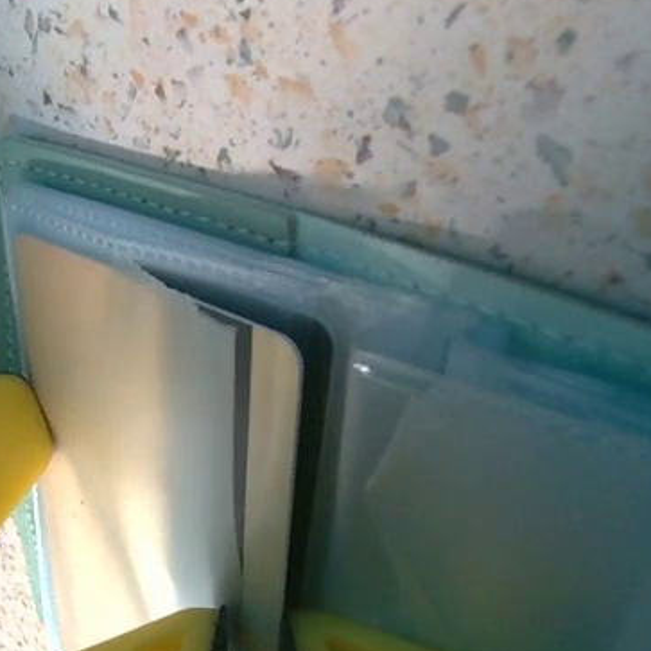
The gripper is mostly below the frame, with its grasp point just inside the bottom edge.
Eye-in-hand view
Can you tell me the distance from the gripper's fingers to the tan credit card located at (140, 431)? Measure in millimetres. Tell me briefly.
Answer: About 32 millimetres straight-line.
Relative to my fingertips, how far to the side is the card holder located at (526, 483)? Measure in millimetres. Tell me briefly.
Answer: Close to 24 millimetres to the right.
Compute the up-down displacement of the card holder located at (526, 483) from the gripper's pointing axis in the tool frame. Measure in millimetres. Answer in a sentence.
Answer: Offset is 36 millimetres up.
